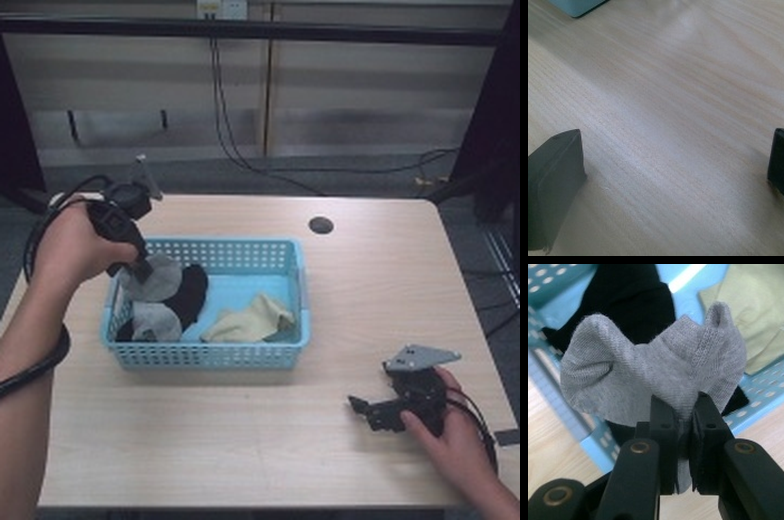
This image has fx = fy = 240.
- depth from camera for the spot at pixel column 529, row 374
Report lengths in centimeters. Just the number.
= 17.4
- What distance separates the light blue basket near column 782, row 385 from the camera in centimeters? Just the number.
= 21.3
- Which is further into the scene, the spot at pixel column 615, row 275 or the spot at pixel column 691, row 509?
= spot at pixel column 691, row 509
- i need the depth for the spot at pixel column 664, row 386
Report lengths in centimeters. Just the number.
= 9.9
